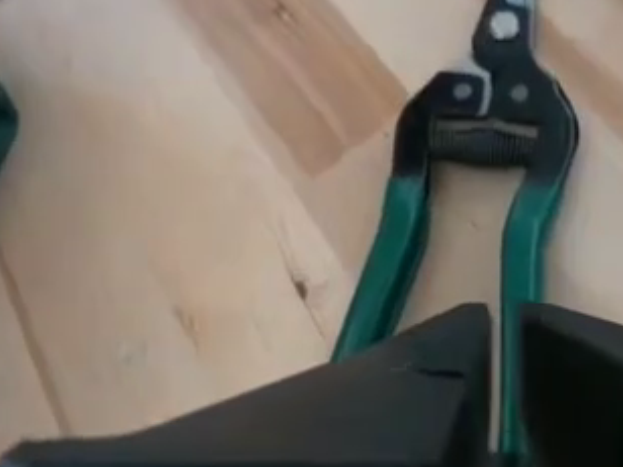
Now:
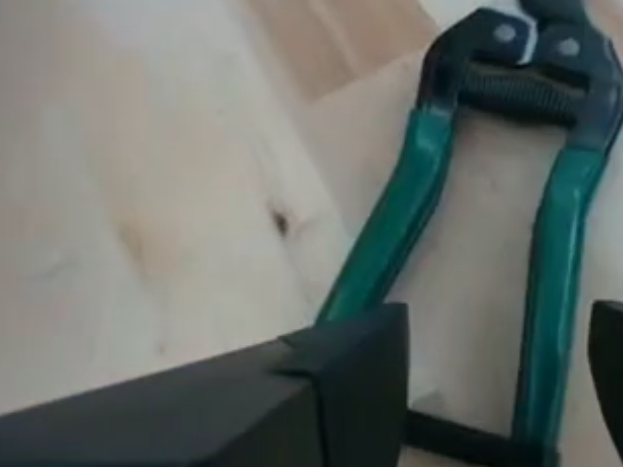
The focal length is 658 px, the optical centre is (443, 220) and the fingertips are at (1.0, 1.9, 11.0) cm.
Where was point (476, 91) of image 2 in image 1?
[445, 146]
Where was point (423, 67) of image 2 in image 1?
[396, 132]
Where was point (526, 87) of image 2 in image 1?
[487, 136]
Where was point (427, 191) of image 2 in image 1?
[409, 238]
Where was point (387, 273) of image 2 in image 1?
[389, 314]
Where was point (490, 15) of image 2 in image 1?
[449, 76]
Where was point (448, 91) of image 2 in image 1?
[418, 150]
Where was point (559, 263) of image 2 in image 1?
[525, 289]
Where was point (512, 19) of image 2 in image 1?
[468, 76]
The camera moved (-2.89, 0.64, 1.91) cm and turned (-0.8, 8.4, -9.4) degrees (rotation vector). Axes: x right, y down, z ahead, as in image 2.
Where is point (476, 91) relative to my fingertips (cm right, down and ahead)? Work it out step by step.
Match in image 1: (445, 146)
Lens distortion: small
Corrected for the turn = (445, 146) rotated by (0.8, -8.4, 9.4) degrees = (361, 129)
Shift in x = 361 - 476 = -115 px
Pixels from centre = 361 - 443 = -82 px
Depth = (focal length · move right - pixels from centre · move ahead) / shift = (658 · (-2.89) - (-82) · 1.91) / (-115) = (-1901.62 - (-156.62)) / (-115) = -1745 / (-115) = 15.2 cm
Right of the camera = (x - centre x) · depth / focal length = (476 - 443) · 15.2 / 658 = 0.8 cm
Down from the camera = (y - centre y) · depth / focal length = (91 - 220) · 15.2 / 658 = -3.0 cm
From the fingertips = (right, down, depth) - fingertips = (0.8, -3.0, 15.2) - (1.0, 1.9, 11.0) = (-0.2, -4.9, 4.2) cm
Between the fingers? no
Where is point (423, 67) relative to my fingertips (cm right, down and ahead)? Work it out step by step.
Match in image 1: (396, 132)
Lens distortion: small
Corrected for the turn = (396, 132) rotated by (0.8, -8.4, 9.4) degrees = (314, 106)
Shift in x = 314 - 423 = -109 px
Pixels from centre = 314 - 443 = -129 px
Depth = (focal length · move right - pixels from centre · move ahead) / shift = (658 · (-2.89) - (-129) · 1.91) / (-109) = (-1901.62 - (-246.39)) / (-109) = -1655.23 / (-109) = 15.2 cm
Right of the camera = (x - centre x) · depth / focal length = (423 - 443) · 15.2 / 658 = -0.5 cm
Down from the camera = (y - centre y) · depth / focal length = (67 - 220) · 15.2 / 658 = -3.5 cm
From the fingertips = (right, down, depth) - fingertips = (-0.5, -3.5, 15.2) - (1.0, 1.9, 11.0) = (-1.5, -5.4, 4.2) cm
Between the fingers? no
